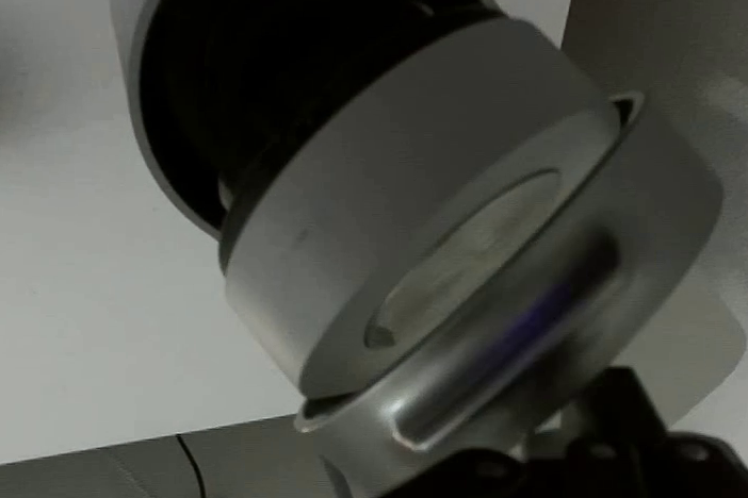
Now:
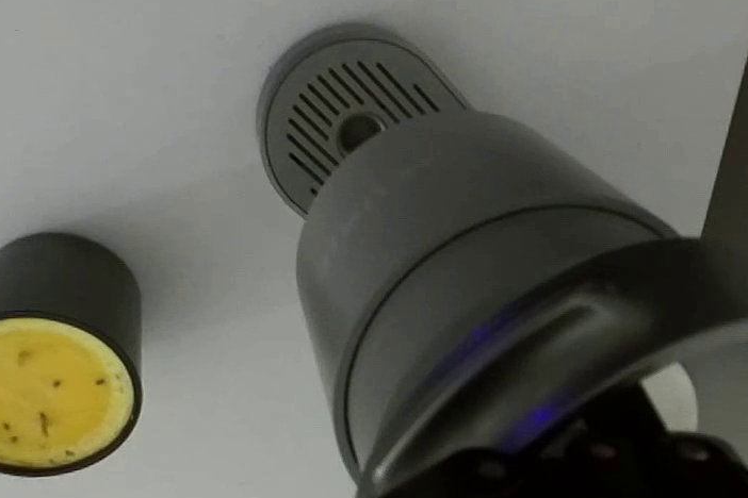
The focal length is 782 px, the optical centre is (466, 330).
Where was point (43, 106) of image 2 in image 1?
out of view
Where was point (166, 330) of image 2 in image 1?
[14, 133]
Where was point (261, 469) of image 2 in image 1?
[131, 285]
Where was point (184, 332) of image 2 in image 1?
[34, 136]
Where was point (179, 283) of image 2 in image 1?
[22, 82]
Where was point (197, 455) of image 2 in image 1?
[62, 270]
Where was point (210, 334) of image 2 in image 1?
[62, 140]
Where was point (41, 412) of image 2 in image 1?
out of view
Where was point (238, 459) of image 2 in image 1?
[105, 274]
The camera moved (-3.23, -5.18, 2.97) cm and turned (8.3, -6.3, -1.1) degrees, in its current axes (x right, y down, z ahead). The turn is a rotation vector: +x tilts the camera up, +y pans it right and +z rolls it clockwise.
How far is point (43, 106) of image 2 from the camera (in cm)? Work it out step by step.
In image 1: out of view, so can't triangulate
Estimated depth ≈ 40.2 cm
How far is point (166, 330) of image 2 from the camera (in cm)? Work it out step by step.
In image 1: (14, 133)
Lens distortion: small
With the camera's turn undone = (14, 133) rotated by (-8.3, 6.3, 1.1) degrees = (134, 250)
Disparity in y = 250 - 330 = -80 px
Pixels from centre = 250 - 330 = -80 px
Depth = (focal length × move down - pixels from centre × move ahead) / disparity = (782 × (-5.18) - (-80) × 2.97) / (-80) = (-4050.76 - (-237.6)) / (-80) = -3813.16 / (-80) = 47.7 cm
